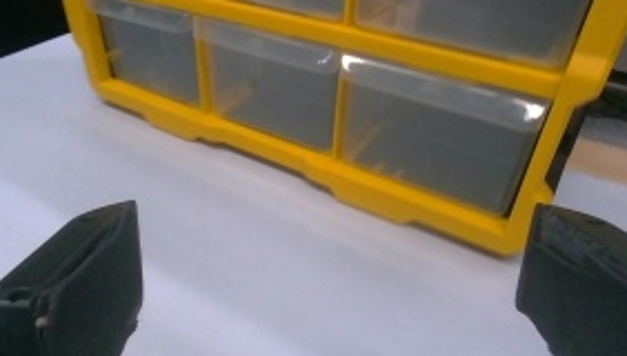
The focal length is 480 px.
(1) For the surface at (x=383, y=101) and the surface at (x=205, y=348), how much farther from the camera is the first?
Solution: 5.9 cm
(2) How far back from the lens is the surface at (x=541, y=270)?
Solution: 9.0 cm
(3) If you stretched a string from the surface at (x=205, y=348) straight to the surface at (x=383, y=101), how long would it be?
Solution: 17.8 cm
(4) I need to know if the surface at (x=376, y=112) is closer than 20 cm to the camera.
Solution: no
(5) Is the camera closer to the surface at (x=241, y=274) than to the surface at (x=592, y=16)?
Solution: no
